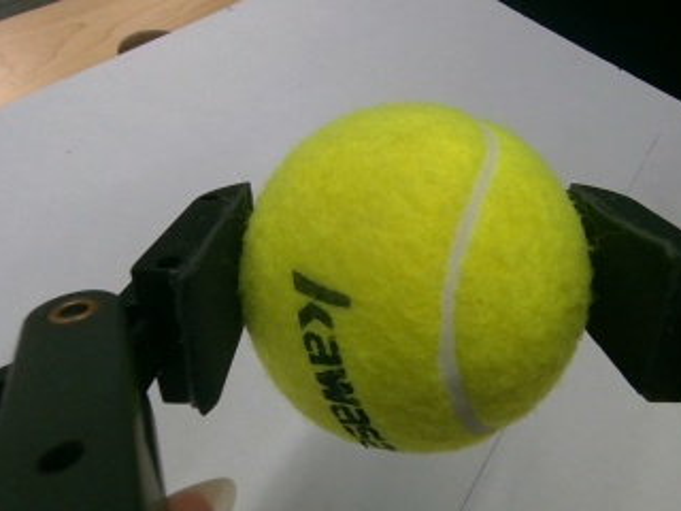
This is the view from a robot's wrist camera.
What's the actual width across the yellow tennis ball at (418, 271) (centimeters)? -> 6.4
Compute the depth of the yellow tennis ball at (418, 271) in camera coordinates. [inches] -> 2.7
